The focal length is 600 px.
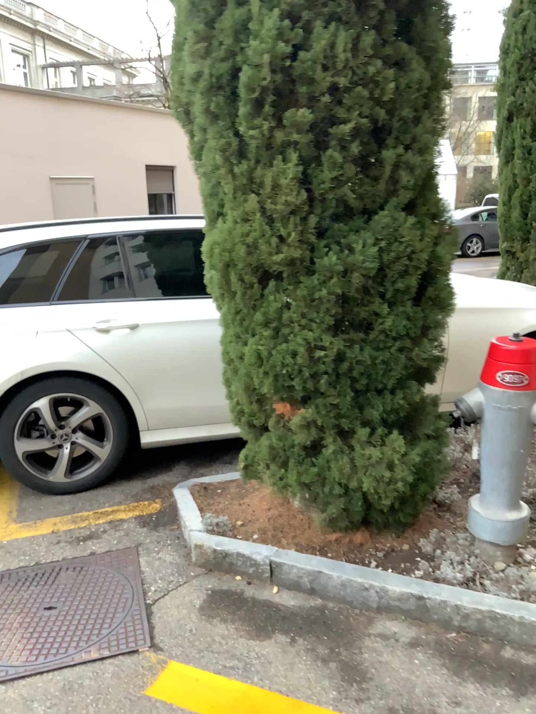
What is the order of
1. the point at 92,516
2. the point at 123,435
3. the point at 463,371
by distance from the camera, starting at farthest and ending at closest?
the point at 463,371 → the point at 123,435 → the point at 92,516

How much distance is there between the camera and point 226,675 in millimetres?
1858

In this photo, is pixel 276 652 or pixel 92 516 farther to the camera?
pixel 92 516

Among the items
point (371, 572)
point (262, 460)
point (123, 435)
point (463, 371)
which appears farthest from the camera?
point (463, 371)

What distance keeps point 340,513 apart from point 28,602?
126 cm

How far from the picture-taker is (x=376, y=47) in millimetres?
1899

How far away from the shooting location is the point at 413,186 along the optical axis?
6.86 ft

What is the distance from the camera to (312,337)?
210 cm

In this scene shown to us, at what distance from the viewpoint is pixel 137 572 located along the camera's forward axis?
2443mm

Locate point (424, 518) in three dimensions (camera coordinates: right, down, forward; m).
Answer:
(0.72, 0.78, 2.73)

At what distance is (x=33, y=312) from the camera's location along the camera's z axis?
3.08 m

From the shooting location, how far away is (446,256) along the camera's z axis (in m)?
2.29

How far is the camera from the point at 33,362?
3037mm

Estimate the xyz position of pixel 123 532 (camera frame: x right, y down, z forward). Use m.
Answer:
(-0.67, 0.85, 2.77)

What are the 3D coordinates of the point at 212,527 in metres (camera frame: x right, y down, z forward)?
(-0.24, 0.78, 2.61)

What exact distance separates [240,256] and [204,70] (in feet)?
2.06

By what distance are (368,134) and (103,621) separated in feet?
6.38

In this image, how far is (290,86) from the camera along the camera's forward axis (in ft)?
6.34

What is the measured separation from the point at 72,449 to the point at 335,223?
1.97m

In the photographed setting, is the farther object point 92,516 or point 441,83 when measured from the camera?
point 92,516

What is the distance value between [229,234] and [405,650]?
4.91 feet

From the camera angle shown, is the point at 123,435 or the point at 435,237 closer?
the point at 435,237

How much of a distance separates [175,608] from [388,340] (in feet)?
4.12
